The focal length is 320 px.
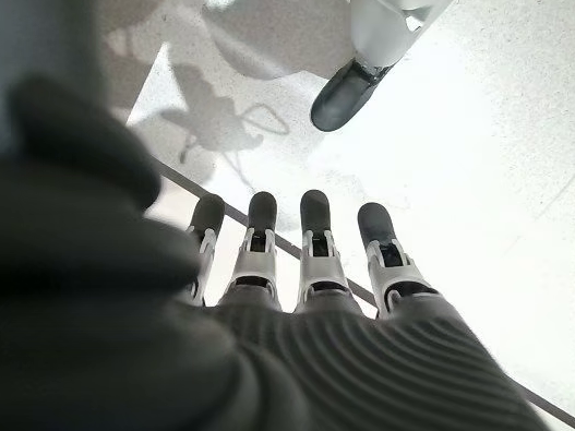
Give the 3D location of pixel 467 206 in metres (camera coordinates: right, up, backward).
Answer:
(0.269, 0.014, -0.512)

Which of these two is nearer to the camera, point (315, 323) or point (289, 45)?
point (315, 323)

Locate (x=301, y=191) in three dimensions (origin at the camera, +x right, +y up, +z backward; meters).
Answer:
(0.022, 0.039, -0.523)

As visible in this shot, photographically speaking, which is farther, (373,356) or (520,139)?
(520,139)

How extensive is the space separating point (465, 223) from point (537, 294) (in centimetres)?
14.6

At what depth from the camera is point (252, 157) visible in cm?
52.0

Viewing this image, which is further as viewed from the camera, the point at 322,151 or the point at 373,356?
the point at 322,151

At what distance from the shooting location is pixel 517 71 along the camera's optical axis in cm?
47.5

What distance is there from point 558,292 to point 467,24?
409mm

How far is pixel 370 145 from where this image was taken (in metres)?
0.509

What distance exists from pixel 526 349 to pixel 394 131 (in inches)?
15.18

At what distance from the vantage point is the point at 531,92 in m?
0.480

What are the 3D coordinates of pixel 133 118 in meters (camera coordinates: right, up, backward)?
(-0.256, 0.162, -0.519)

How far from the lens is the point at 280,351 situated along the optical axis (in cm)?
6.5

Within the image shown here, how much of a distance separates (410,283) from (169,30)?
548 mm

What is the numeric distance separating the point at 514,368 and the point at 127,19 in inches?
32.09

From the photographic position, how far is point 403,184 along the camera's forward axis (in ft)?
1.687

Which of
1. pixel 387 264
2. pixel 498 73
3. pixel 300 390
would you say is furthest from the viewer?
pixel 498 73

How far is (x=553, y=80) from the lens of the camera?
474 millimetres

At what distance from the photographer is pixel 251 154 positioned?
52.0cm

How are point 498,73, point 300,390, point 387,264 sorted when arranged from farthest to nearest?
point 498,73, point 387,264, point 300,390

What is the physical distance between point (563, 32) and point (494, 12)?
9.7 centimetres

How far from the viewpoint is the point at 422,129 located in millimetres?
501
